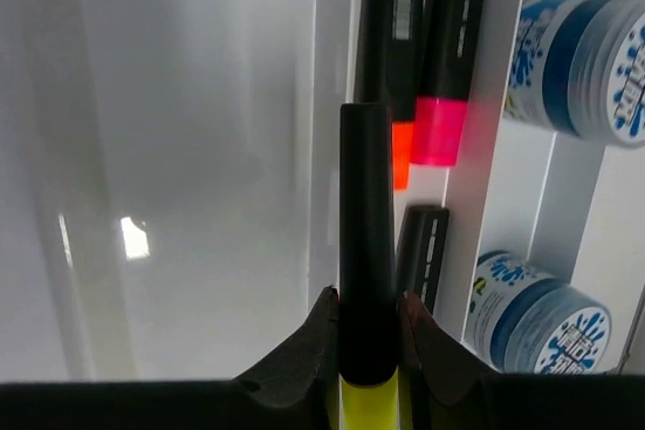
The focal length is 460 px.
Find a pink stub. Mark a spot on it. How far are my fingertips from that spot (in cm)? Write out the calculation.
Where the fingertips would meet: at (369, 303), depth ≈ 14.9 cm
Pink stub: at (441, 116), depth ≈ 21.5 cm
Ahead = object depth - fingertip depth = 21.5 - 14.9 = 6.6 cm
Right of the fingertips ≈ 3.2 cm
Down from the fingertips ≈ -7.7 cm
Straight-line distance = sqrt(ahead^2 + right^2 + down^2) = sqrt(6.6^2 + 3.2^2 + (-7.7)^2) = 10.6 cm
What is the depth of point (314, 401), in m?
0.066
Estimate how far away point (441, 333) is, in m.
0.107
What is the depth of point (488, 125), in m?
0.219
